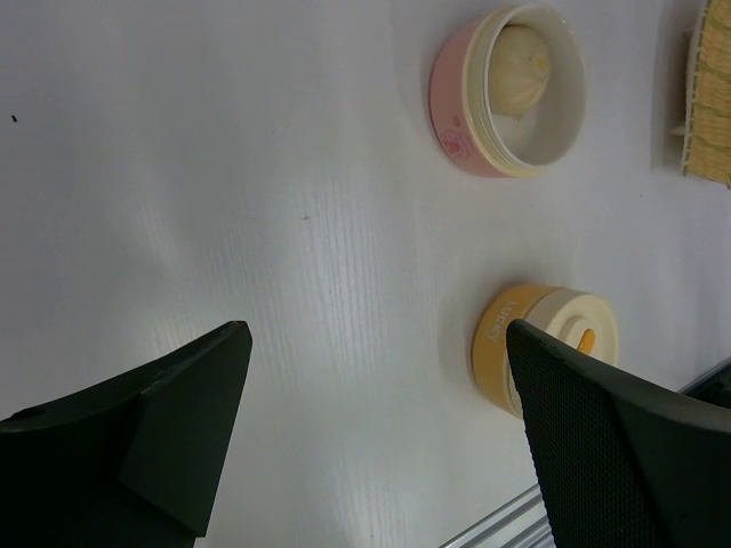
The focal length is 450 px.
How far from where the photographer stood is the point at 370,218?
12.15 inches

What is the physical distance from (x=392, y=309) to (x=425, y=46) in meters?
0.19

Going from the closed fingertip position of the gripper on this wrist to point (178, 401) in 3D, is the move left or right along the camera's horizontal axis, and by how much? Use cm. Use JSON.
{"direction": "left", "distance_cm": 4.4}

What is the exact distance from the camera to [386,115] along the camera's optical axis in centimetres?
30.5

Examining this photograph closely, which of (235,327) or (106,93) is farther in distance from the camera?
(106,93)

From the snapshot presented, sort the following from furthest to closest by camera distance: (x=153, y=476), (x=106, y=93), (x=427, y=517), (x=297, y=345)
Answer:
1. (x=427, y=517)
2. (x=297, y=345)
3. (x=106, y=93)
4. (x=153, y=476)

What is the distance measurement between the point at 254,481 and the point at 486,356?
196 mm

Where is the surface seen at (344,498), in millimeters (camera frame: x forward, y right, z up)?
(327, -20, -165)

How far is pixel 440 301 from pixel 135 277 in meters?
0.21

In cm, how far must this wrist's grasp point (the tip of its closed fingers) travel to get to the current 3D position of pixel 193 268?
14.6

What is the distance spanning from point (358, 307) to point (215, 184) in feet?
0.41

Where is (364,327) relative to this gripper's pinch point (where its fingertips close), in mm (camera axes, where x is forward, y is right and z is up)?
(168, -5, -18)

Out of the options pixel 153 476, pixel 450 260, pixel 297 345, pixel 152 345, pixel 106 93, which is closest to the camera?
pixel 153 476

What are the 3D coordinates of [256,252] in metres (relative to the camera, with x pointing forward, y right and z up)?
(0.270, -0.069, 0.013)

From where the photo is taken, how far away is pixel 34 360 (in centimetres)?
21.8

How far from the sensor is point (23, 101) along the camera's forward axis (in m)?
0.20

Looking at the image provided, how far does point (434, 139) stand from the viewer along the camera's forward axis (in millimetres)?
329

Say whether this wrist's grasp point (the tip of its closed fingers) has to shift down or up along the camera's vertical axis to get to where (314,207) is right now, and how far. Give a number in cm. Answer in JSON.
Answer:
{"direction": "up", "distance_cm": 6.2}

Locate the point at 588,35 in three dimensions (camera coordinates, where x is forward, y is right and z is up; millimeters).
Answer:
(406, 200, 220)

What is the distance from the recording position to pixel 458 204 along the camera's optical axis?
1.145 feet

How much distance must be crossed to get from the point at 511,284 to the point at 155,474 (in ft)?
1.14

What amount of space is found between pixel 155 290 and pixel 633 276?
48.5 cm

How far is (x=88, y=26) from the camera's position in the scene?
0.697 feet

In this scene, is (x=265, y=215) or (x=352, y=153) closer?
(x=265, y=215)

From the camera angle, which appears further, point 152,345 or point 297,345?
point 297,345

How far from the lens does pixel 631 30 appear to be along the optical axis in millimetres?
439

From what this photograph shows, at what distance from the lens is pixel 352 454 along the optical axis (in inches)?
12.82
